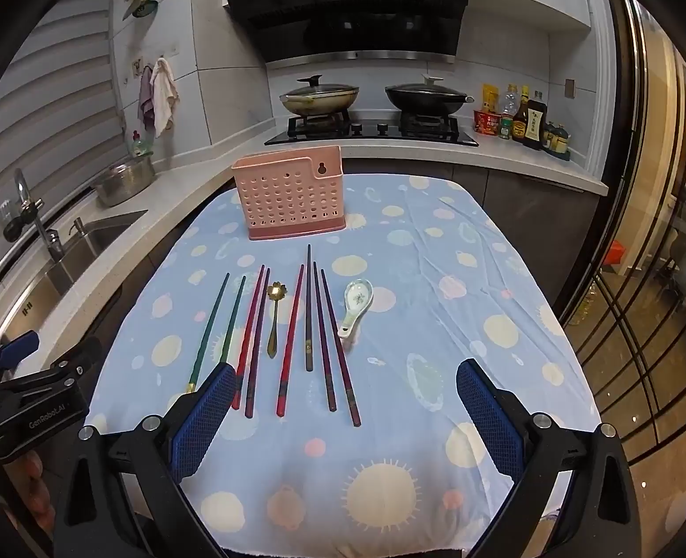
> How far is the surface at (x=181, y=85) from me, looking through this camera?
65.2 cm, roughly.
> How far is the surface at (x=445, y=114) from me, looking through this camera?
85.7 cm, roughly.
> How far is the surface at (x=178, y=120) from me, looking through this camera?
74.8 cm, roughly.
